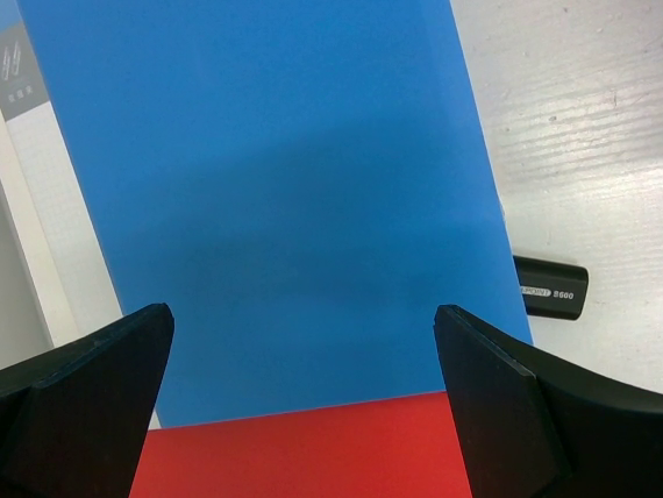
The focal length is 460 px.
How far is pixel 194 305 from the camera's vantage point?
0.236 meters

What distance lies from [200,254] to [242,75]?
8.8 cm

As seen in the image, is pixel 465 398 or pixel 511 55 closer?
pixel 465 398

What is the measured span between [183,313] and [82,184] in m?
0.090

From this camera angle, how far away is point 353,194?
20.3cm

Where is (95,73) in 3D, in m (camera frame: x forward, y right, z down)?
(0.228, -0.119, -0.089)

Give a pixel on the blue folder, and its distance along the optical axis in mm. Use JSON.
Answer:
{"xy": [271, 189], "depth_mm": 213}

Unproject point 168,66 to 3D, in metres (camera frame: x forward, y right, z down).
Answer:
(0.217, -0.078, -0.087)

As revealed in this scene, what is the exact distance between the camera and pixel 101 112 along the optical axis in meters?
0.231

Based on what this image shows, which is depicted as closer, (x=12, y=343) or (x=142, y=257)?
(x=142, y=257)

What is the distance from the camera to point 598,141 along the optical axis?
0.625ft

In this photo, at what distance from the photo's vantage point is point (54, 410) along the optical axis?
0.083m

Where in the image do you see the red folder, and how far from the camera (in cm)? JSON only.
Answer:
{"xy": [293, 479], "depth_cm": 25.4}

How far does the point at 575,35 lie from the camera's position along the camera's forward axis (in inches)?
7.35

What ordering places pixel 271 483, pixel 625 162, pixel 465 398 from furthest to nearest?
1. pixel 271 483
2. pixel 625 162
3. pixel 465 398

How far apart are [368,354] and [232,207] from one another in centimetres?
9.6

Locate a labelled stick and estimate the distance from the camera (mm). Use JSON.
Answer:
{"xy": [549, 287], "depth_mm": 195}

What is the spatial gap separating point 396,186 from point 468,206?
0.102ft

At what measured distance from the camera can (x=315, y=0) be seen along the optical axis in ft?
0.636

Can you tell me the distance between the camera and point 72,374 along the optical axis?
0.294ft
